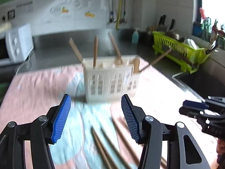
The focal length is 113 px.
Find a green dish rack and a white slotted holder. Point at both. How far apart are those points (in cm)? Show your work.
Green dish rack: at (181, 52), depth ≈ 59.3 cm
White slotted holder: at (109, 81), depth ≈ 33.3 cm
Gap across the image ≈ 54.8 cm
Depth gap = 59.3 - 33.3 = 26.0 cm
Total distance = √(gap across the image² + depth gap²) = √(54.8² + 26.0²) = 60.7 cm
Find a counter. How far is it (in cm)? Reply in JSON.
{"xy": [58, 48], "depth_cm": 94.3}
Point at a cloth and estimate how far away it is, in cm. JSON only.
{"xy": [36, 96], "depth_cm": 39.6}
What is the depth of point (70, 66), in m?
0.624
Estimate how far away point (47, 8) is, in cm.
87.4
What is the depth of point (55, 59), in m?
0.731
